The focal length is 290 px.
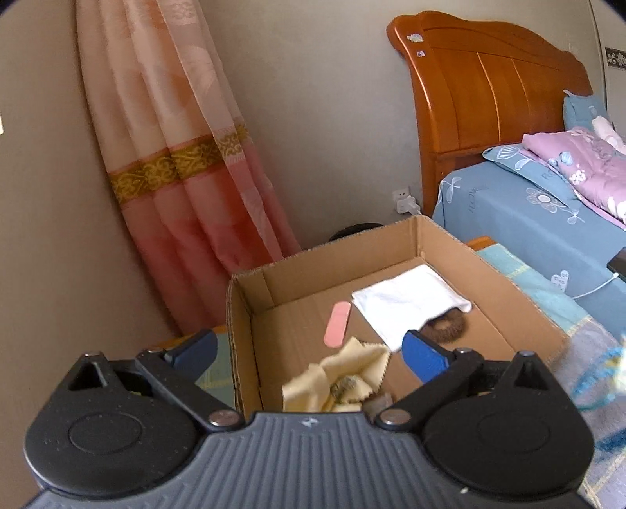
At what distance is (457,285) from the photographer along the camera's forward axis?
0.307m

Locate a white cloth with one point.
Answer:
(407, 302)

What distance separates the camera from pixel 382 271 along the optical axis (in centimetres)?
37.0

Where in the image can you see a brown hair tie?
[450,329]

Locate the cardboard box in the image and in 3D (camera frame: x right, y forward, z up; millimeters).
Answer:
(520, 298), at (184, 205, -31)

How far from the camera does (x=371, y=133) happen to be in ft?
3.176

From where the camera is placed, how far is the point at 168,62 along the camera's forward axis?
1.301ft

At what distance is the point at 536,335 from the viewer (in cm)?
18.9

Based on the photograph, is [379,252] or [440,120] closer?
[379,252]

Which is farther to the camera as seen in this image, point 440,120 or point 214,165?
point 440,120

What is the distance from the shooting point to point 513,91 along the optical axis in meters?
0.851

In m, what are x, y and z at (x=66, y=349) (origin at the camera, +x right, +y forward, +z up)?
(-0.273, 0.230, -0.097)

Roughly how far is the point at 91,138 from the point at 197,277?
36.9 cm

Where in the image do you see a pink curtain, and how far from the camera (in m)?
(188, 176), 0.495 m

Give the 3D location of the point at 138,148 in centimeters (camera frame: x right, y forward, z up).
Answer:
(-31.6, 44.0, 21.0)

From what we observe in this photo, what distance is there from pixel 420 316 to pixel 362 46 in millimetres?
962

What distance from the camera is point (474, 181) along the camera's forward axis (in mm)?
820

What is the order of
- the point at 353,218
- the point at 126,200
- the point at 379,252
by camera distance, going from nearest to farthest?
1. the point at 379,252
2. the point at 126,200
3. the point at 353,218

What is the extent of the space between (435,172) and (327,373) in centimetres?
92.8

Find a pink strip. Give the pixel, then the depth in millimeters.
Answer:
[337, 325], 308 millimeters

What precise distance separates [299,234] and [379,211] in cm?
34.1

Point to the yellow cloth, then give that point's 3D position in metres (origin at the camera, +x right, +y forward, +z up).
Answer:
(340, 376), at (0.025, 0.222, -0.091)

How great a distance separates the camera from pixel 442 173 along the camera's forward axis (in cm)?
92.3
